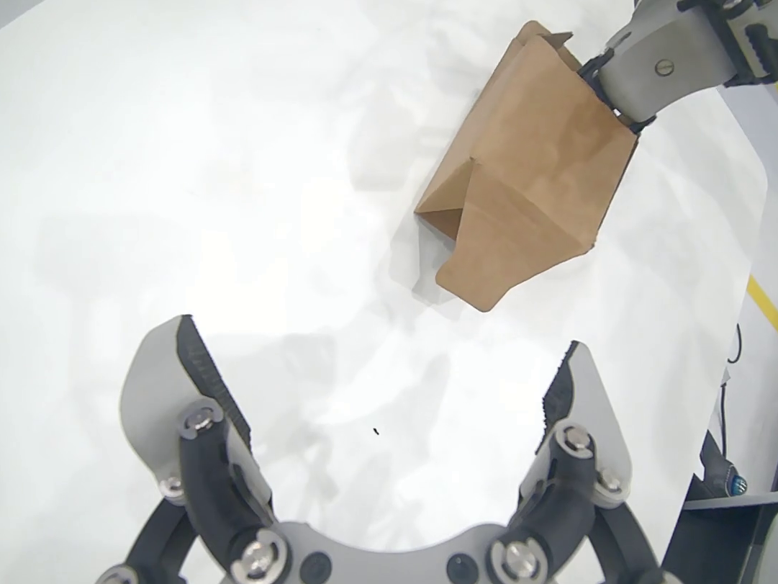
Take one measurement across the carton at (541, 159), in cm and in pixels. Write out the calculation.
Real size ≈ 12.9 cm
Endpoints: (462, 299), (586, 83)
Size in pixels = √((586 - 462)² + (299 - 83)²) = 249 px
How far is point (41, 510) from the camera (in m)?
0.141
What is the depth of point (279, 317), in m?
0.191
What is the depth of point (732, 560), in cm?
54.4
